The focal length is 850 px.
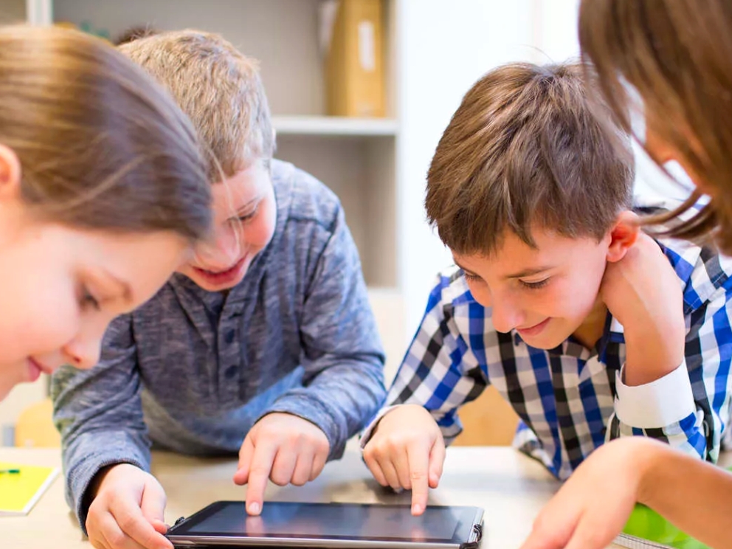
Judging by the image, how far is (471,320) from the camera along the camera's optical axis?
1.12 m

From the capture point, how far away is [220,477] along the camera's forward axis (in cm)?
108

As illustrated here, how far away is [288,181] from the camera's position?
121cm

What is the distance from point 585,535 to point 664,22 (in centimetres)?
36

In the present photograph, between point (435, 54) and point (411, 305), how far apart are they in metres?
0.61

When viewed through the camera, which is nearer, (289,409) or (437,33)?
(289,409)

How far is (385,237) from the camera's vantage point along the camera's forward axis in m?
2.19

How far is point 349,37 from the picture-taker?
2.04 meters

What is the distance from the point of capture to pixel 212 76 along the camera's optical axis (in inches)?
40.0

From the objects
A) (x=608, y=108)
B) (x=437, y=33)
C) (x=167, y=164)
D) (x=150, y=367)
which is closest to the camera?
(x=167, y=164)

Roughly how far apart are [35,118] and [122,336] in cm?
60

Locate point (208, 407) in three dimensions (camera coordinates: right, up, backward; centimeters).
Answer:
(-23, -20, -127)

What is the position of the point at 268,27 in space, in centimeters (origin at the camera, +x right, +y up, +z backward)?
(-26, 66, -228)

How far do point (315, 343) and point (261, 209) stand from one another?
0.25 m

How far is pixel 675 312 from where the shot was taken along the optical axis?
926 millimetres

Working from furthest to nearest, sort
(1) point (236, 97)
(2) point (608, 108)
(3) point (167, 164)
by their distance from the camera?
(1) point (236, 97) > (2) point (608, 108) > (3) point (167, 164)

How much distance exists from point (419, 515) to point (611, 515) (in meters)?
0.28

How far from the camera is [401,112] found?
2032mm

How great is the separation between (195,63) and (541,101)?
0.41 meters

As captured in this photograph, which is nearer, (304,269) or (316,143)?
(304,269)

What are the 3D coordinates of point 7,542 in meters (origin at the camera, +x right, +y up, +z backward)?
(-0.35, -0.26, -0.85)

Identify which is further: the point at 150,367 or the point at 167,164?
the point at 150,367

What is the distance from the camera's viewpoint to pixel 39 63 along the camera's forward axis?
61 centimetres
